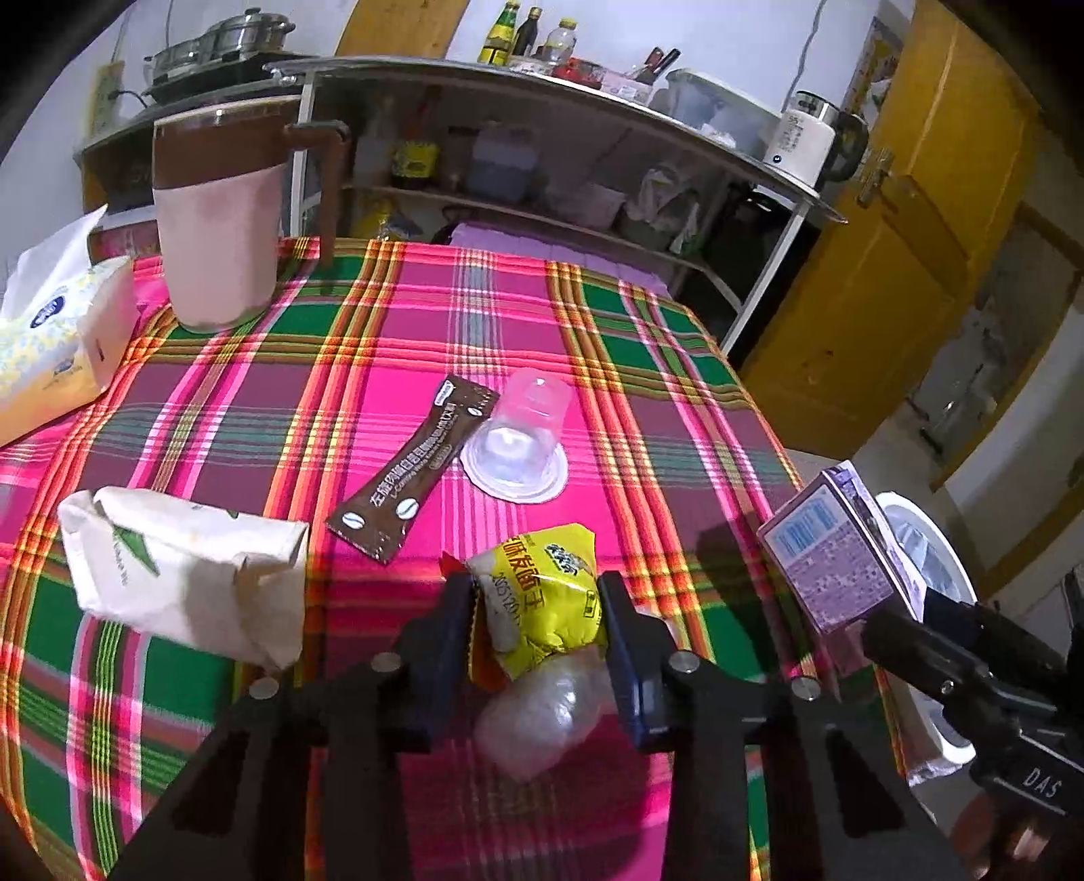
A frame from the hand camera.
**Give your best guess for how wide the yellow crinkled snack wrapper is. (Unit: centimetres) No need to be exact.**
3

**Find the depth of the crumpled white paper bag. (Unit: centimetres) No need to be exact.**
9

**How far off is the yellow crinkled snack wrapper from whoever took this picture? (Unit: centimetres) No need to be exact.**
11

**distance from camera to the brown coffee-stick sachet? (Unit: centimetres) No need to be exact.**
15

